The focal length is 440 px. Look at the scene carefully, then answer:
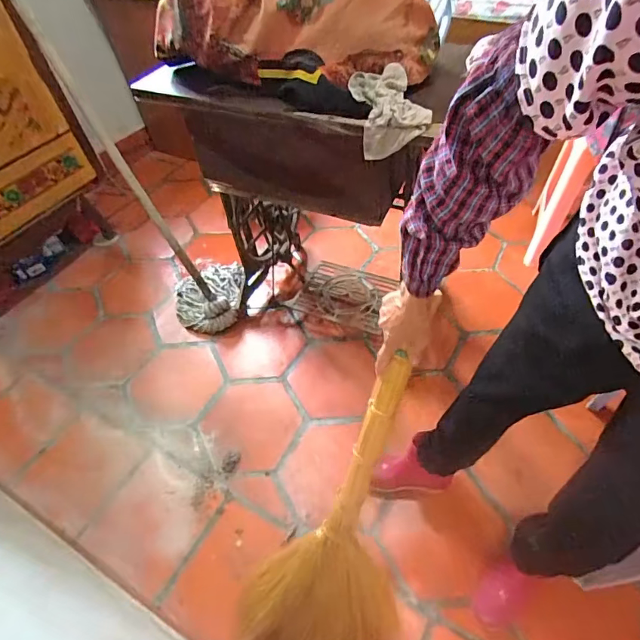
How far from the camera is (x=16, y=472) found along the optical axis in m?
1.15

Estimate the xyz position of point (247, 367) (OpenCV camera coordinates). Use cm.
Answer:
(-20.5, 13.2, 127.2)

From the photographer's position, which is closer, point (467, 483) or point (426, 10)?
point (426, 10)

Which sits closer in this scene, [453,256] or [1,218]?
[453,256]

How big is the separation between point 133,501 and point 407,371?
0.80 meters

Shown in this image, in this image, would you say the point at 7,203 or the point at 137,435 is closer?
the point at 137,435

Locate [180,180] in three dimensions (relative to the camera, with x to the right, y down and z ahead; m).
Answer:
(-0.593, -0.598, 1.874)

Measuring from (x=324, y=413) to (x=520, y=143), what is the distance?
95.8 centimetres

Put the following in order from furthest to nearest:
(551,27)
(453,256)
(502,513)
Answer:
(502,513), (453,256), (551,27)

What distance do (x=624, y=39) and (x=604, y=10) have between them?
2.5 centimetres

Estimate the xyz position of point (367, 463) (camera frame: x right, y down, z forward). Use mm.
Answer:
(77, 225, 701)

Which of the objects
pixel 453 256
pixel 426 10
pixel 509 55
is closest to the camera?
pixel 509 55

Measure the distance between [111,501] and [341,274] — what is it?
869 mm

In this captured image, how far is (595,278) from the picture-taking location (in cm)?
43.9

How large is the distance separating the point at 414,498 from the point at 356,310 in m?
0.54

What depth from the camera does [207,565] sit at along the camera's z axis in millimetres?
990

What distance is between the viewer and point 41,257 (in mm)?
1559

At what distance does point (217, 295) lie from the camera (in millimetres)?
1363

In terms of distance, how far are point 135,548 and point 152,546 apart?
1.45 inches

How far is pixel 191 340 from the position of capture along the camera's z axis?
136.7 cm

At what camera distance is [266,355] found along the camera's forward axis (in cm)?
127.2

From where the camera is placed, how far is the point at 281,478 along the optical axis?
3.584ft

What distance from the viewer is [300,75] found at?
760mm
